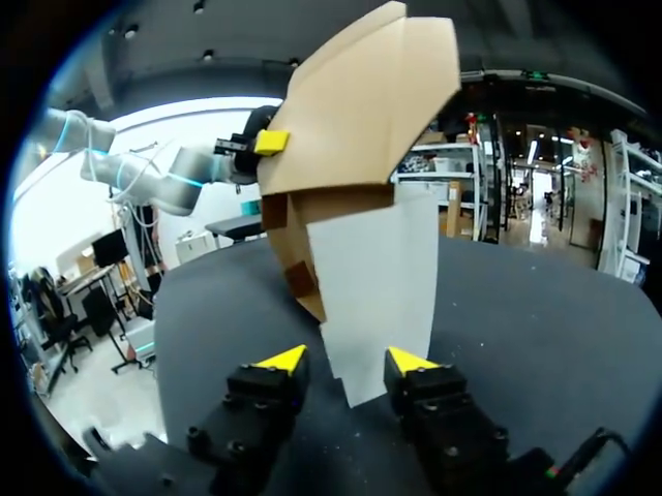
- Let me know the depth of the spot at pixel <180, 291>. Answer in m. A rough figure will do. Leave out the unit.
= 0.35
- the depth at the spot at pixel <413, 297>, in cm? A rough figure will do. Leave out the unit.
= 12
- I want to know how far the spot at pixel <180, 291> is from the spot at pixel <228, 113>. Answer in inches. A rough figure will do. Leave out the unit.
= 133
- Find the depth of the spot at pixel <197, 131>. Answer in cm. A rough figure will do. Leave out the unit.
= 207
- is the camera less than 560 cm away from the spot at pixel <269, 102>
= Yep
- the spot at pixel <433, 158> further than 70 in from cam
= Yep
